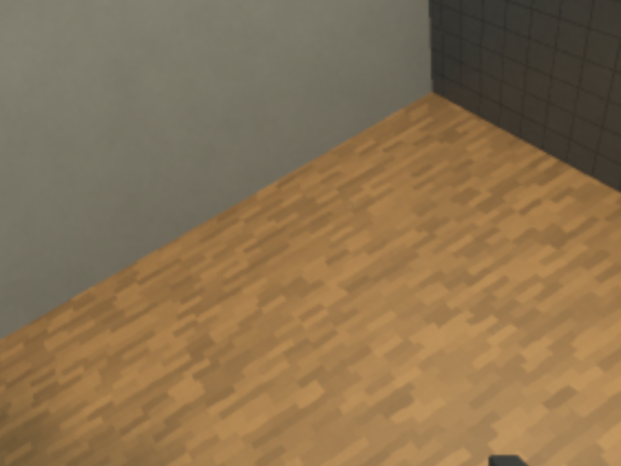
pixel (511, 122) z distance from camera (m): 0.70
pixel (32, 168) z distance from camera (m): 0.54
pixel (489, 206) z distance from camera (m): 0.64
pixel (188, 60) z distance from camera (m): 0.58
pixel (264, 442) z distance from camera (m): 0.50
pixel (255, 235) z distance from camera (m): 0.67
